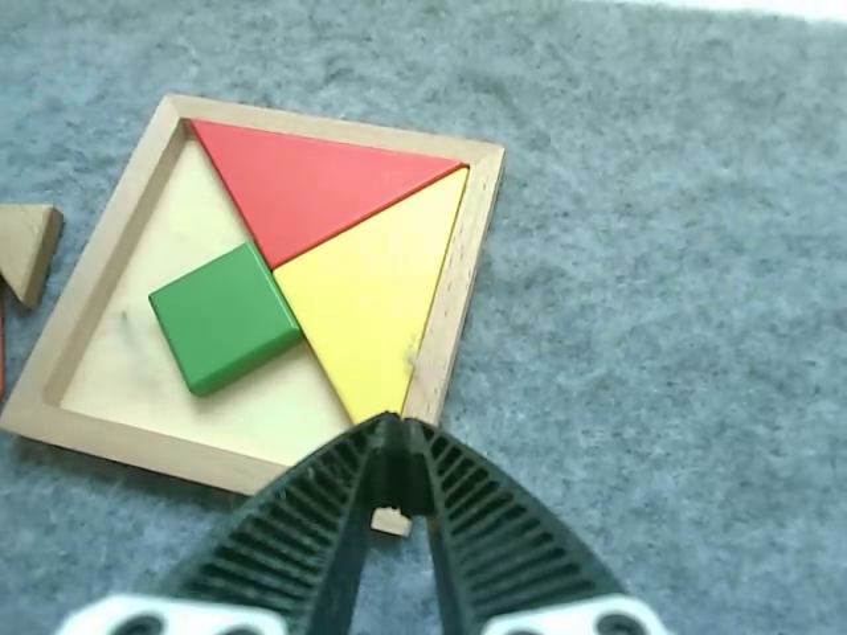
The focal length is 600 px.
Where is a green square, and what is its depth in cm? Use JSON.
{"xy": [228, 320], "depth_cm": 17.0}
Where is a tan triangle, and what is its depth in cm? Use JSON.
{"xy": [31, 228], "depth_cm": 19.0}
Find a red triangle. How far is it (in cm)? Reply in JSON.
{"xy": [301, 191], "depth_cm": 18.7}
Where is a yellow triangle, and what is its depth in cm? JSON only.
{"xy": [360, 291], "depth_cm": 17.2}
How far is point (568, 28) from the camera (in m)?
0.216
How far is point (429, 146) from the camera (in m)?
0.190
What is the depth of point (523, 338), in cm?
17.0
